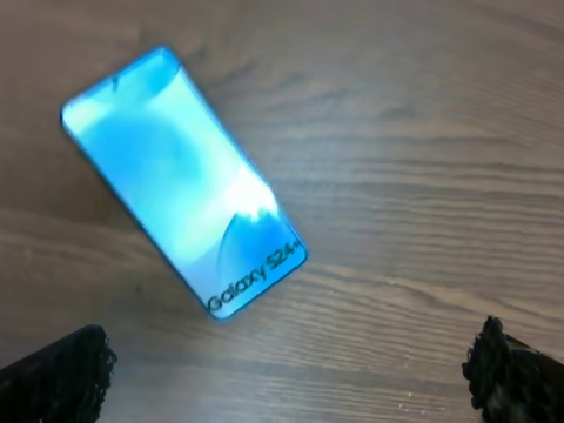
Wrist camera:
the phone grip opening:
0.07 meters
the phone estimated length:
0.16 meters
